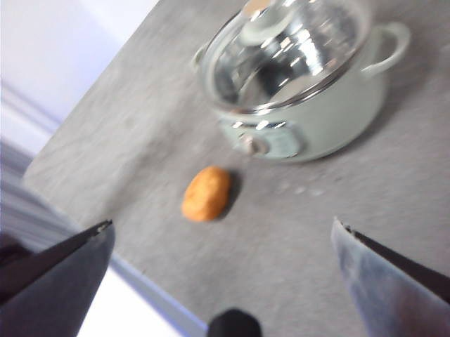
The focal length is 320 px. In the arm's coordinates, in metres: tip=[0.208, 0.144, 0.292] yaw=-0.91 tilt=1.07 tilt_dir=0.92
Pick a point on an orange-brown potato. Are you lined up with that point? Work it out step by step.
Orange-brown potato: pixel (205, 200)
Going straight down, the gripper lands at: (340, 336)
Error right in the image ≈ -0.144 m
Error up in the image ≈ 0.174 m
Image right, in the arm's axes = (cos(yaw), sin(yaw)) = (cos(-0.91), sin(-0.91)) = (0.614, -0.790)
Image up, in the arm's axes = (-sin(yaw), cos(yaw)) = (0.790, 0.614)
Move = error right × image right + error up × image up = -0.144 × (0.614, -0.790) + 0.174 × (0.790, 0.614) = (0.049, 0.221) m
New position = tip + move = (0.208, 0.144) + (0.049, 0.221) = (0.257, 0.365) m
Distance to move = √(0.049² + 0.221²) = 0.226 m
Lined up (within 0.02 m)? 0.226 ≥ 0.02, so no
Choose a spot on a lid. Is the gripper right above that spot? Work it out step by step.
Lid: pixel (282, 49)
Going straight down, the gripper lands at: (340, 336)
Error right in the image ≈ 0.003 m
Error up in the image ≈ 0.400 m
Image right, in the arm's axes = (cos(yaw), sin(yaw)) = (cos(-0.91), sin(-0.91)) = (0.614, -0.790)
Image up, in the arm's axes = (-sin(yaw), cos(yaw)) = (0.790, 0.614)
Move = error right × image right + error up × image up = 0.003 × (0.614, -0.790) + 0.400 × (0.790, 0.614) = (0.318, 0.243) m
New position = tip + move = (0.208, 0.144) + (0.318, 0.243) = (0.526, 0.387) m
Distance to move = √(0.318² + 0.243²) = 0.400 m
Lined up (within 0.02 m)? 0.400 ≥ 0.02, so no
